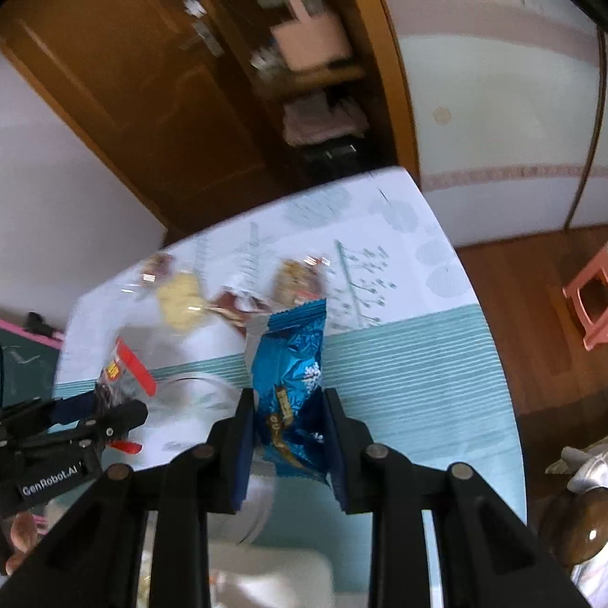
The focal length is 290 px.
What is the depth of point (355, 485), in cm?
6.6
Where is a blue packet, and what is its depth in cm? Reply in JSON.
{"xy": [283, 343], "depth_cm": 12.7}
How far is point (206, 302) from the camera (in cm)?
30.6
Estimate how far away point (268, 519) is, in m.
0.198
